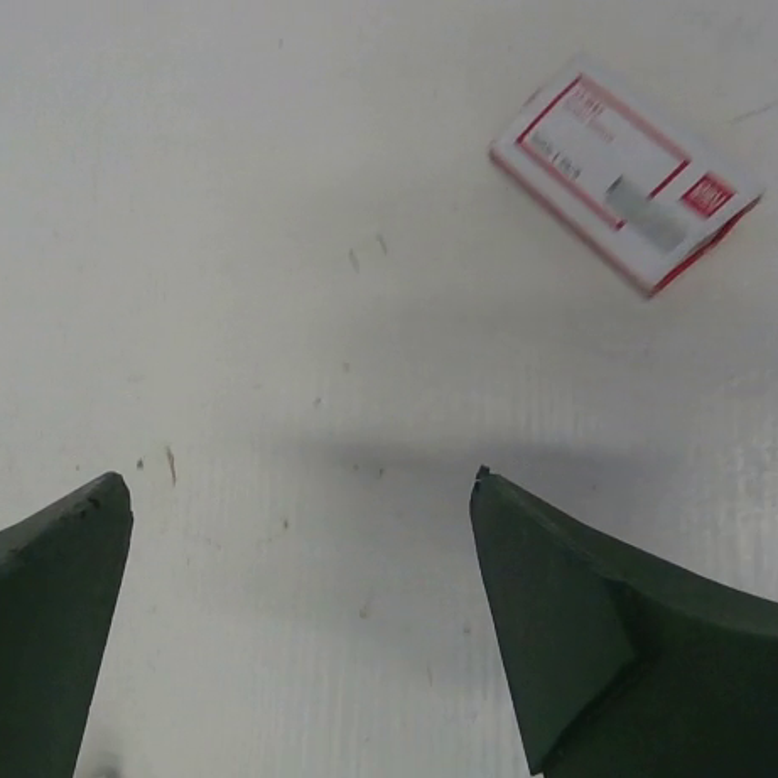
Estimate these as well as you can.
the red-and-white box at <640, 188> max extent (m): 0.072
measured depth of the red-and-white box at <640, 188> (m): 0.190
